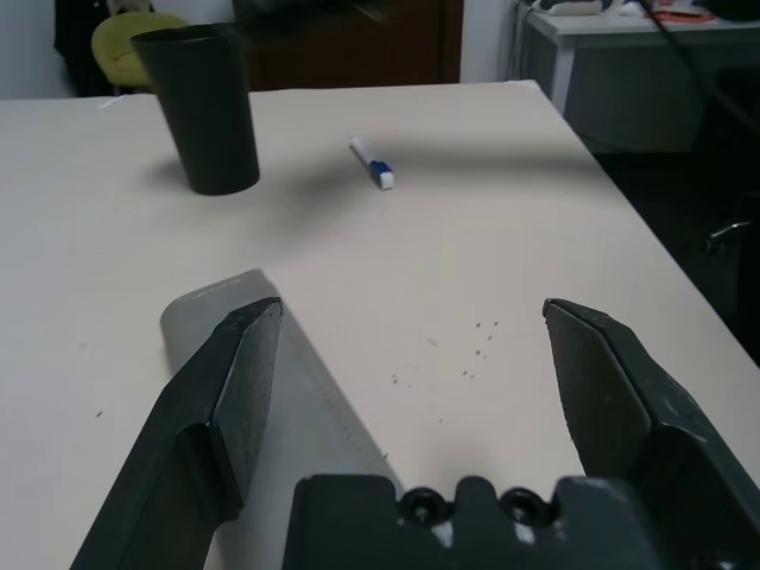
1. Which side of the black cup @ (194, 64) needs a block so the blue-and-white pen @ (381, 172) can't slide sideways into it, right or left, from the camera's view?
right
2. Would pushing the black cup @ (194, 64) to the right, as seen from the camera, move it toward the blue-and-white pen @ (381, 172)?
yes
